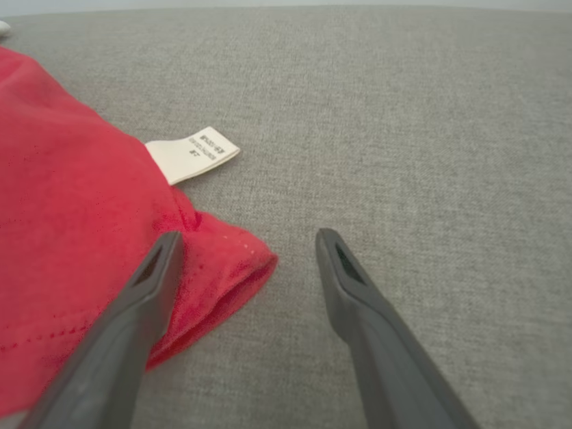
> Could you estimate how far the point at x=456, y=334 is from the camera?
0.101 m
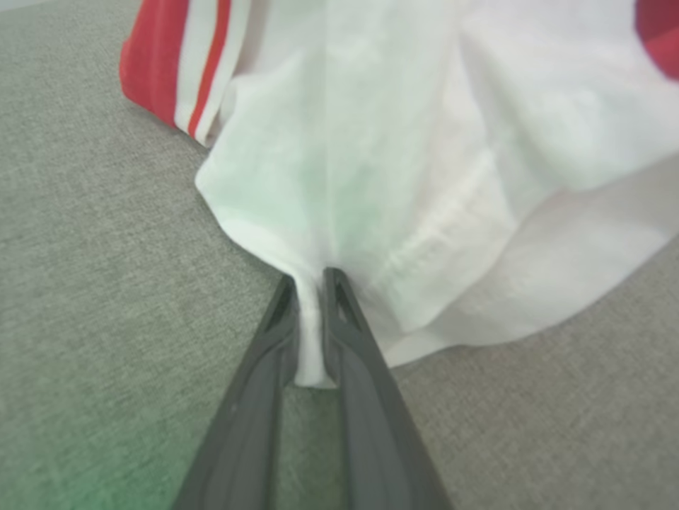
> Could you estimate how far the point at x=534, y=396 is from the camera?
0.104 m
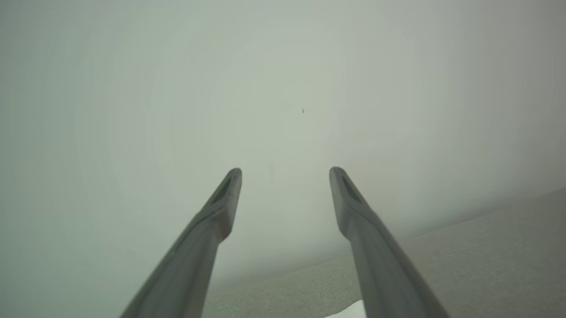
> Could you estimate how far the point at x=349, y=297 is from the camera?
0.297 m
